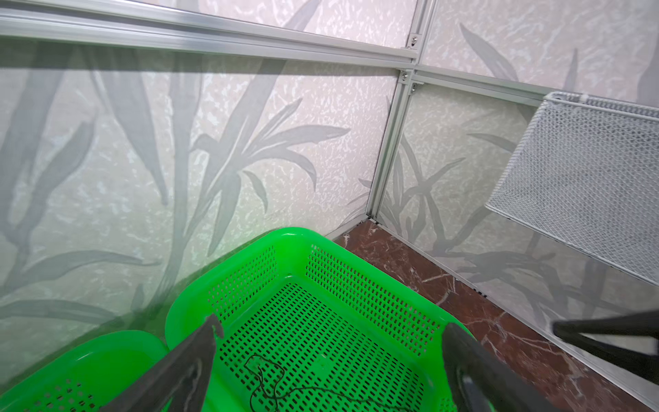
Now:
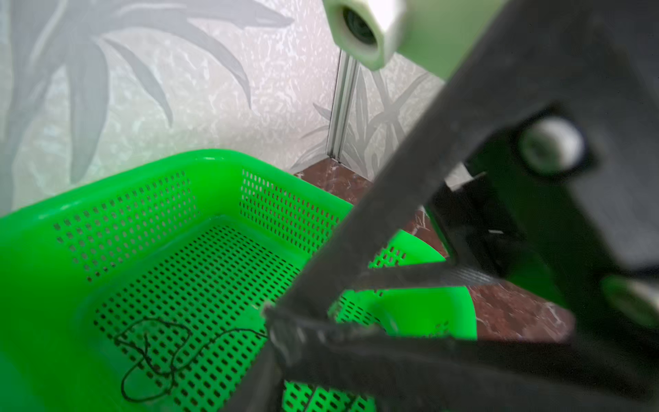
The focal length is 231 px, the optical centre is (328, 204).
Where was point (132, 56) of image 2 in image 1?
[254, 176]
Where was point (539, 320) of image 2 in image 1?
[561, 391]
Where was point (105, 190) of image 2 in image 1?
[232, 265]
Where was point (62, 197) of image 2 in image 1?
[212, 272]
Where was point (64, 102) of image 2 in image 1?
[216, 209]
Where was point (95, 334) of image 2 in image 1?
[226, 363]
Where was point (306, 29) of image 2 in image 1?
[358, 131]
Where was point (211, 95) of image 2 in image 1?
[292, 188]
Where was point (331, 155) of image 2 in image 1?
[369, 214]
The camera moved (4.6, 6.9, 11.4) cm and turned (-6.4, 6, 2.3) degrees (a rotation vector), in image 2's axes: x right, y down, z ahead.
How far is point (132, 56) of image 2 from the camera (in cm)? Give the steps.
In image 1: (254, 176)
Lens distortion: small, but non-square pixels can throw off triangulation
Depth by eye ≈ 24.8 cm
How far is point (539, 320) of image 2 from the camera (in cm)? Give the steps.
In image 1: (561, 391)
Lens distortion: small, but non-square pixels can throw off triangulation
Depth by eye ≈ 32.5 cm
